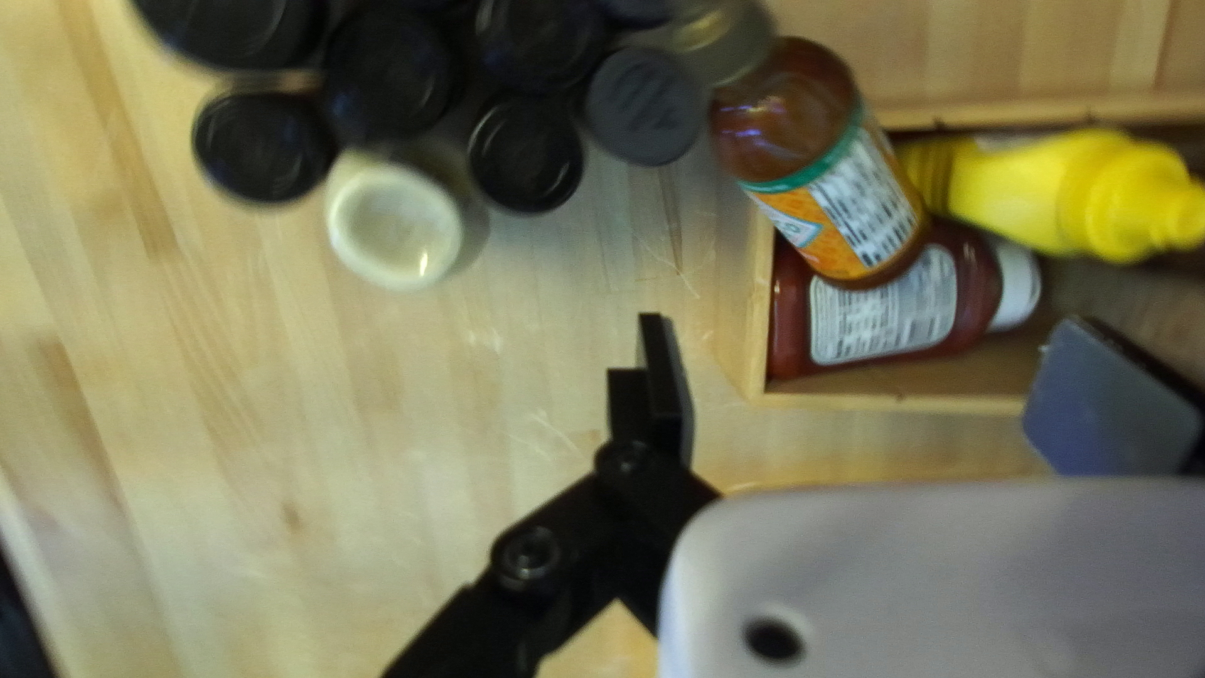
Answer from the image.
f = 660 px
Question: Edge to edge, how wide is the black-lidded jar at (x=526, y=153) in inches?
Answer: 1.7

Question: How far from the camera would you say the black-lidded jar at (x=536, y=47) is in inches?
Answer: 9.1

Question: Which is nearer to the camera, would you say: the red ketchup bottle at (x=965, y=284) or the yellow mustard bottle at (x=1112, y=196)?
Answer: yellow mustard bottle

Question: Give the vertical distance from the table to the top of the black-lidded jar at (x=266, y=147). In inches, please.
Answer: 4.3

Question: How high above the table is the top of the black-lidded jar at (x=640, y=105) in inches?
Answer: 4.4

